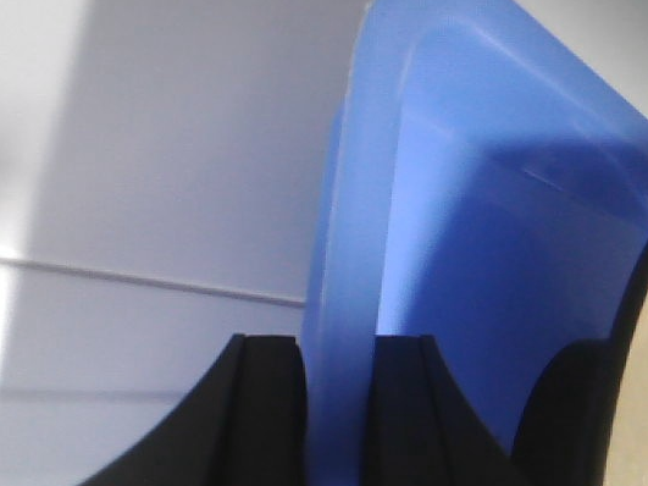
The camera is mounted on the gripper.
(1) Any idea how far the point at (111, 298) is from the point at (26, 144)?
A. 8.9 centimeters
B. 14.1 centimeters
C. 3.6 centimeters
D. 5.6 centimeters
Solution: D
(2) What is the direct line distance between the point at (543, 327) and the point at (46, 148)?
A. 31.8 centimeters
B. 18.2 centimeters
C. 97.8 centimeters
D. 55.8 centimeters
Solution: B
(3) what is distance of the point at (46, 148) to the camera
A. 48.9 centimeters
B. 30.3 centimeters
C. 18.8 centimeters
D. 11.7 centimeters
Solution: C
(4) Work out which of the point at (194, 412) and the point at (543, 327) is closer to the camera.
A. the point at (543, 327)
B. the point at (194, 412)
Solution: B
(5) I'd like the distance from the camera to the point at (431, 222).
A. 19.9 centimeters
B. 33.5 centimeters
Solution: A
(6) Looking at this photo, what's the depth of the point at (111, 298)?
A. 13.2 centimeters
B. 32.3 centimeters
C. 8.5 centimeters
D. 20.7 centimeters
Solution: D
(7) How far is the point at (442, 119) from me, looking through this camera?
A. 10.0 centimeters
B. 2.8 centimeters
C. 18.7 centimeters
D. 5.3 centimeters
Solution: C
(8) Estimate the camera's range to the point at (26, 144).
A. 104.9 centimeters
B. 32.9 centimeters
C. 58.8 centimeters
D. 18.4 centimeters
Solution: D
